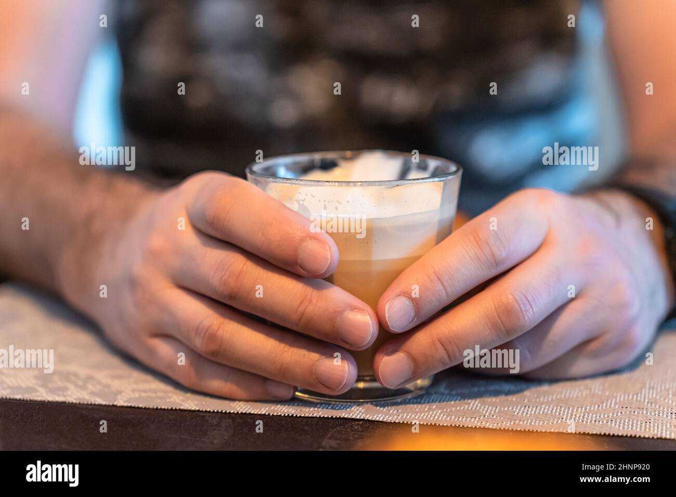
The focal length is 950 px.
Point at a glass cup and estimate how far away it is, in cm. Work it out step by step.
Location: (367, 227)
Opposite edges: (358, 152), (392, 397)
Apparent size = sqrt((392 - 358)^2 + (397 - 152)^2) = 247 px
Real size: about 9.6 cm
Distance from the camera = focal length * real size / apparent size = 950 * 9.6 / 247 = 36.9 cm
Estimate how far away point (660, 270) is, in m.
0.45
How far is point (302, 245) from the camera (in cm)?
35.0
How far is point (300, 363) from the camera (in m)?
0.37
